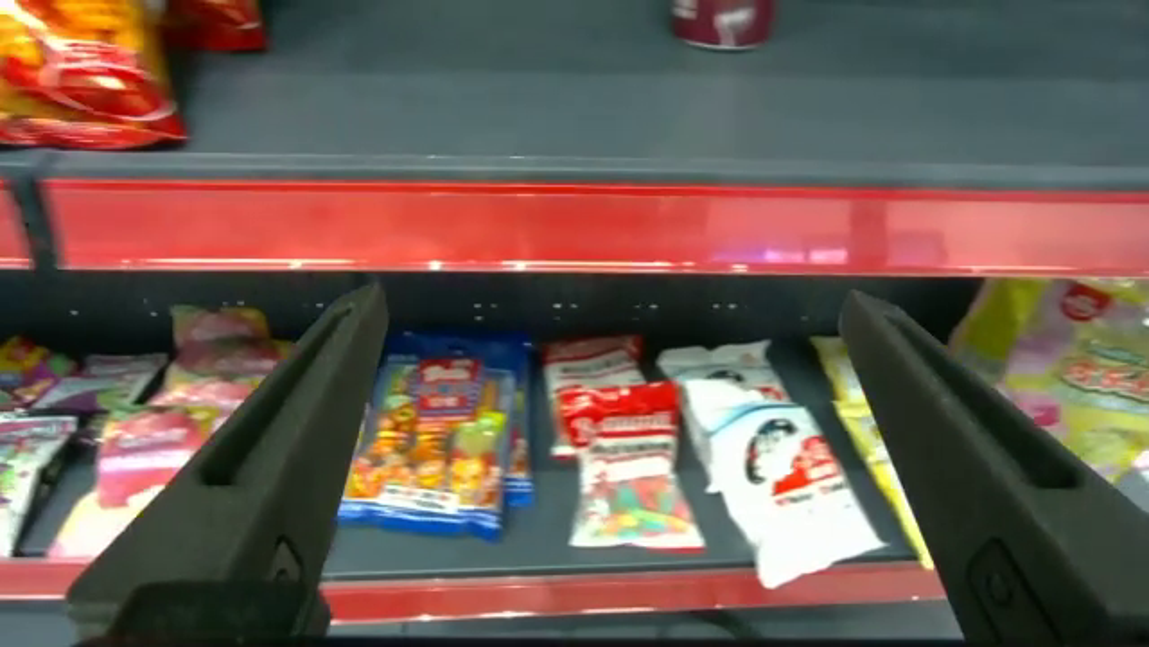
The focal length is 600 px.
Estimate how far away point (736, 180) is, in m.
0.263
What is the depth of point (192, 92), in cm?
31.9
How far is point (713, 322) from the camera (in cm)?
70.3
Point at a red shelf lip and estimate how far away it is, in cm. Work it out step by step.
Position in the image: (133, 223)
Edge pixels: (596, 273), (597, 184)
Size in the image = sqrt((597 - 596)^2 + (273 - 184)^2) = 89 px
Real size: about 3.9 cm
Distance from the camera = focal length * real size / size in the image = 600 * 3.9 / 89 = 26.3 cm
